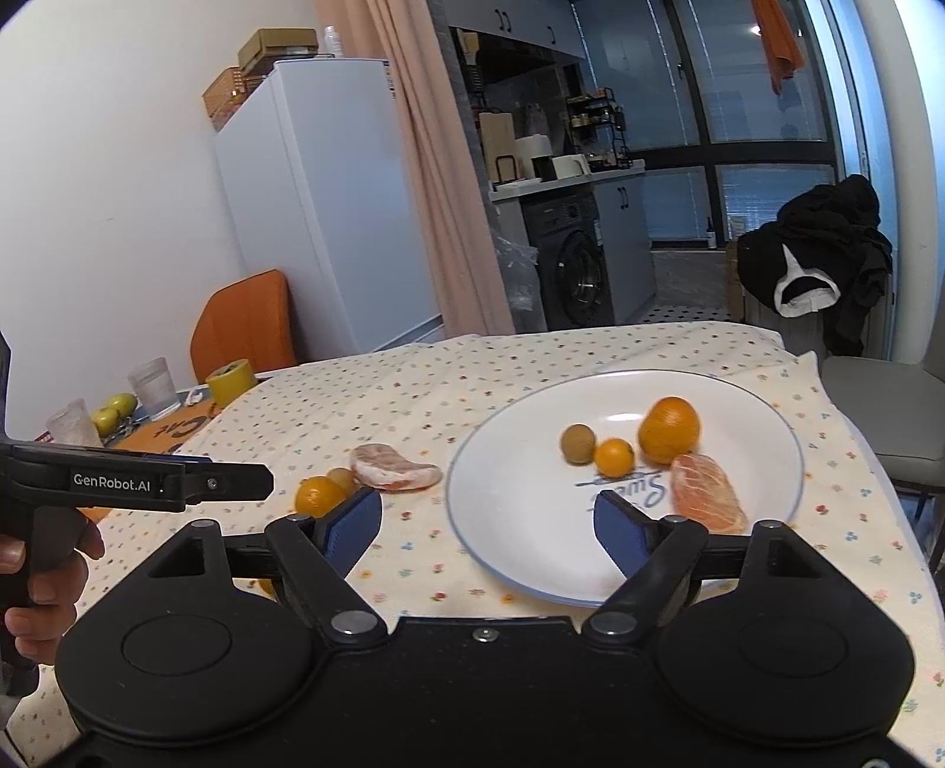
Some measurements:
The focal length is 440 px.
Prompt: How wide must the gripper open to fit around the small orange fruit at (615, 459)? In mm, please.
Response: 24 mm

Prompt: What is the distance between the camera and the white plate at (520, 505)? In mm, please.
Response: 266 mm

